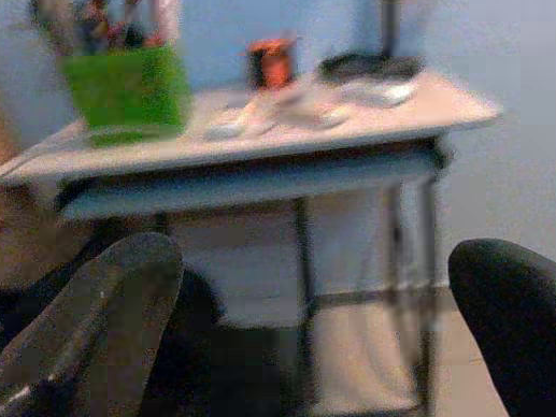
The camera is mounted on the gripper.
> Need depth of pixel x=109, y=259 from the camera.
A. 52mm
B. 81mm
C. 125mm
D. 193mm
B. 81mm
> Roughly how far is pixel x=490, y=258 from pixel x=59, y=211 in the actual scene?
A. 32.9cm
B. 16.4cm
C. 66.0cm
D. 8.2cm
C. 66.0cm
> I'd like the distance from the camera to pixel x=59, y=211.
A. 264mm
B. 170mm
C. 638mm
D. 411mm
C. 638mm
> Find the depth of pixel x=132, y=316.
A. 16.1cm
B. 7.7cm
B. 7.7cm
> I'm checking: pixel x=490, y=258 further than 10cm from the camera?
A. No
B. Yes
A. No
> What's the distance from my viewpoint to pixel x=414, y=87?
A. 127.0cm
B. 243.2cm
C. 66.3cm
C. 66.3cm
